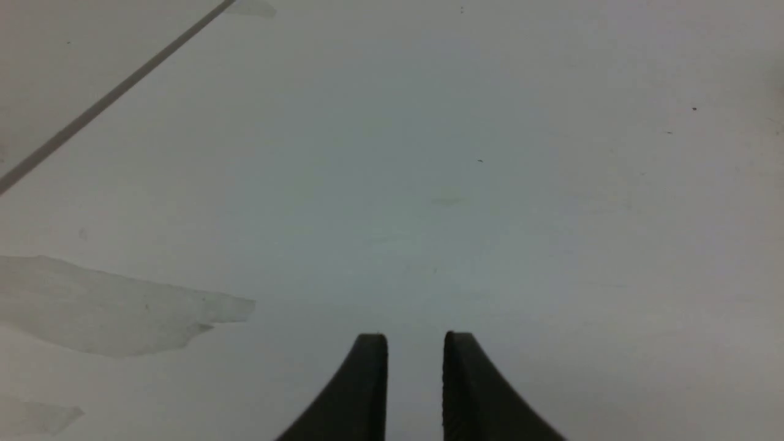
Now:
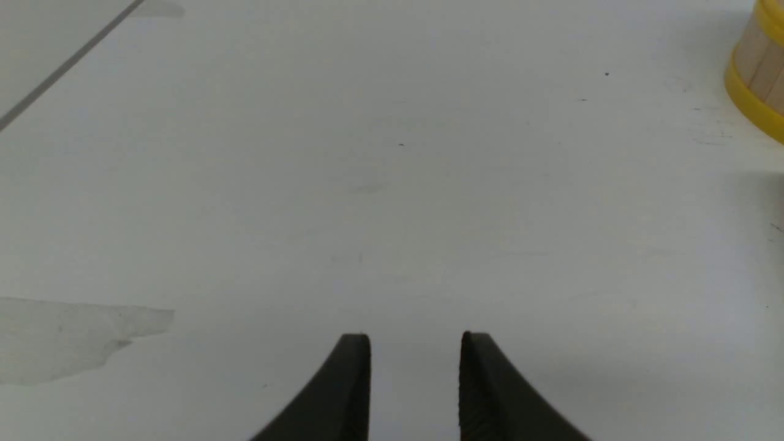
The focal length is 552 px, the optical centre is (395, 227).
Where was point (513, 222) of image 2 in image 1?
[592, 250]
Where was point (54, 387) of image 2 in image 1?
[138, 362]
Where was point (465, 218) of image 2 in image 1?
[543, 241]
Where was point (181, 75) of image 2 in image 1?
[271, 74]
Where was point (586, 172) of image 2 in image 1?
[671, 207]
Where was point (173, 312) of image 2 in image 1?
[252, 303]
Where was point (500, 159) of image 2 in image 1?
[581, 185]
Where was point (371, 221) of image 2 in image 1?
[448, 234]
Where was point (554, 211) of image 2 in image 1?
[636, 244]
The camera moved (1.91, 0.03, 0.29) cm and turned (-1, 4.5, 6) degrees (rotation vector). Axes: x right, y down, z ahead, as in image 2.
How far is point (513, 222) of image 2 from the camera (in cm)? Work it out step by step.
Match in image 1: (592, 250)
Lens distortion: small
Corrected for the turn = (592, 250) rotated by (1, -4.5, -6) degrees = (545, 222)
Parallax in x = 545 − 513 = 32 px
Pixels from centre = 545 − 395 = 150 px
Depth = (focal length × move right − pixels from centre × move ahead) ÷ parallax = (552 × 1.91 − 150 × 0.29) ÷ 32 = (1054.32 − 43.5) ÷ 32 = 1010.82 ÷ 32 = 31.6 cm
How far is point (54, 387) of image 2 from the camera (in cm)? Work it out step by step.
Match in image 1: (138, 362)
Lens distortion: small
Corrected for the turn = (138, 362) rotated by (1, -4.5, -6) degrees = (100, 386)
Parallax in x = 100 − 54 = 46 px
Pixels from centre = 100 − 395 = -295 px
Depth = (focal length × move right − pixels from centre × move ahead) ÷ parallax = (552 × 1.91 − (-295) × 0.29) ÷ 46 = (1054.32 − (-85.55)) ÷ 46 = 1139.87 ÷ 46 = 24.8 cm
